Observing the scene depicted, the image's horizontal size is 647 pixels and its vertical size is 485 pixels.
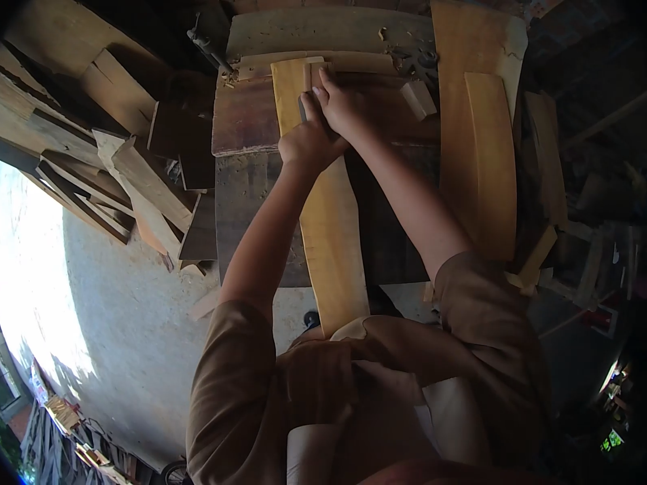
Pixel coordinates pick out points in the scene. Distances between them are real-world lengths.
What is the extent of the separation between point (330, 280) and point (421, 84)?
0.433 metres

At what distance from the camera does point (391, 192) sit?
32.9cm

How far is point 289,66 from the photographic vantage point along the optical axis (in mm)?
402

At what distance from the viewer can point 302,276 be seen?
487 mm

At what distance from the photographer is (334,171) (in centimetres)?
43.2

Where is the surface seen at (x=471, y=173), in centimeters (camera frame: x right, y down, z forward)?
(27.1, -12.6, 38.4)

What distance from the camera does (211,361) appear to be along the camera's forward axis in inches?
8.36

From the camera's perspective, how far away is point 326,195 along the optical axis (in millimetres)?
442

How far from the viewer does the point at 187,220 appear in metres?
0.830

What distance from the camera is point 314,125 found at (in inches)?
13.90

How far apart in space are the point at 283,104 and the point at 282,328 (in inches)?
44.94

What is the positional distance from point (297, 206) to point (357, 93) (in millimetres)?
203

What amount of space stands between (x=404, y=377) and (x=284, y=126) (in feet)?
1.418

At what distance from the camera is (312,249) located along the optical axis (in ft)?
1.517

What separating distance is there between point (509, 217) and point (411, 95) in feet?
0.978

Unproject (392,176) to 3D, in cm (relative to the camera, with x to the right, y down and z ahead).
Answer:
(9.3, -8.9, 31.8)

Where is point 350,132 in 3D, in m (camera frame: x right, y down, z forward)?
(0.040, -0.160, 0.336)
